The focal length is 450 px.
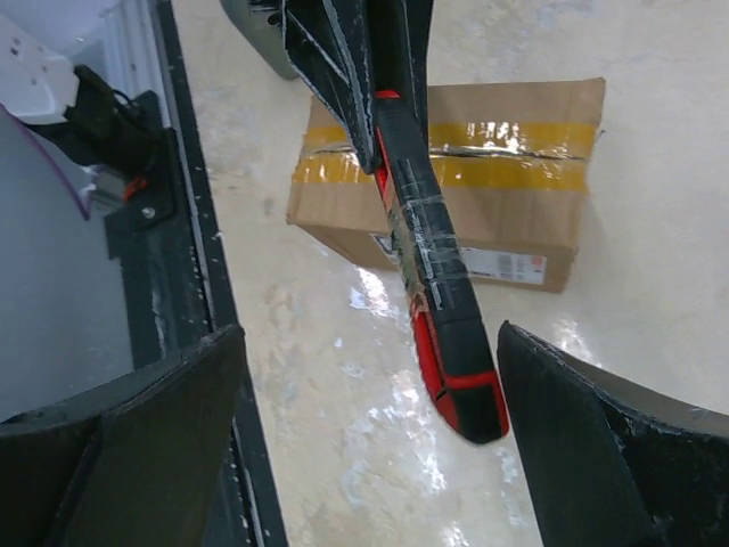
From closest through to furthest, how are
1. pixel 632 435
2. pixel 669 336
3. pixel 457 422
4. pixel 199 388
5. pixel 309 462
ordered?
pixel 632 435, pixel 199 388, pixel 457 422, pixel 669 336, pixel 309 462

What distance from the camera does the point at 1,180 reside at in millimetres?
699

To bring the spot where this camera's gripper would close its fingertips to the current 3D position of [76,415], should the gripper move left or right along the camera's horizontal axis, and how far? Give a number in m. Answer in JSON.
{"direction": "left", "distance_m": 0.048}

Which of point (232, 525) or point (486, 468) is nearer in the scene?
point (486, 468)

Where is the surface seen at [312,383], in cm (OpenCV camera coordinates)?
(-6.2, 10.5, 45.6)

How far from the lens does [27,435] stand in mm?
58

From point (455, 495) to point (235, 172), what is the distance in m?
0.429

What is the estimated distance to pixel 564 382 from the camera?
96 mm

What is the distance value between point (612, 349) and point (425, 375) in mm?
277

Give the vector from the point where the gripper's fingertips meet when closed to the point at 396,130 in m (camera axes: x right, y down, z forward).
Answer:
(0.011, -0.076, 0.026)

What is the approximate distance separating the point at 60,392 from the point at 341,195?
488 millimetres

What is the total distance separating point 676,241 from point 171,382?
40.5cm

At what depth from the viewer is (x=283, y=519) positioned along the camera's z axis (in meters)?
0.439

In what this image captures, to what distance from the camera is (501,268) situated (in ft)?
1.140

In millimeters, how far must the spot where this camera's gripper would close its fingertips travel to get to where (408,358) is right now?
285

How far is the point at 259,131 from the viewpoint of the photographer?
1.793 feet

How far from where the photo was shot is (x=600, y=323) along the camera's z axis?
1.232ft

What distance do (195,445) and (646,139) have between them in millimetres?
434

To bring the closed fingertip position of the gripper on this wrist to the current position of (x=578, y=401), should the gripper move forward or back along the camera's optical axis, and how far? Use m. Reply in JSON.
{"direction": "back", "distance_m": 0.060}

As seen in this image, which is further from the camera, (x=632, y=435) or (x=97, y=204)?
(x=97, y=204)

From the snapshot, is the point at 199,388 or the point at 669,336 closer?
the point at 199,388

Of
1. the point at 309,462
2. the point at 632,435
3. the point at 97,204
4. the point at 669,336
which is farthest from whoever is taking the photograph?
the point at 97,204

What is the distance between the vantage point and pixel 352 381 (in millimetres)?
442

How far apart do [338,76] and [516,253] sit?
0.558 ft

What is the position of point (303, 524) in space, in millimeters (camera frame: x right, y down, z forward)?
(-68, 236, 430)

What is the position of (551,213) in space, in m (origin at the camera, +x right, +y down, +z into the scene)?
(0.108, -0.040, 0.271)

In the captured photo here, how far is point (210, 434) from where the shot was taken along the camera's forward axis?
0.116 metres
